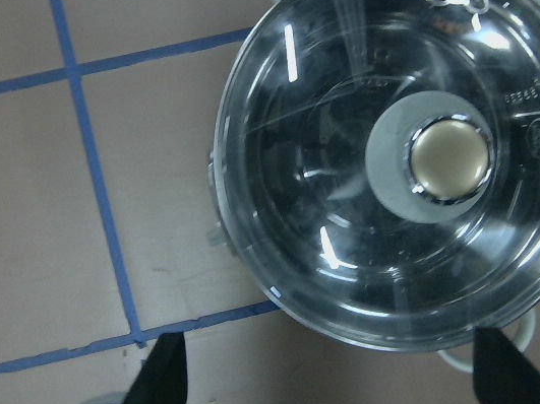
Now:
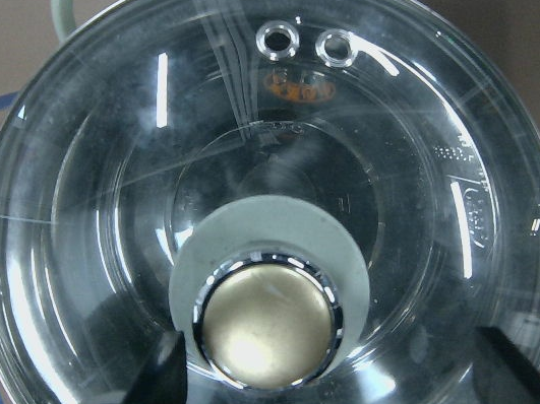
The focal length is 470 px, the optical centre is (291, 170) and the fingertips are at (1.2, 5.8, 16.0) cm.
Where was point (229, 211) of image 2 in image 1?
[405, 101]
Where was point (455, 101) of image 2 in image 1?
[539, 51]
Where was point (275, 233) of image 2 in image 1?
[437, 109]
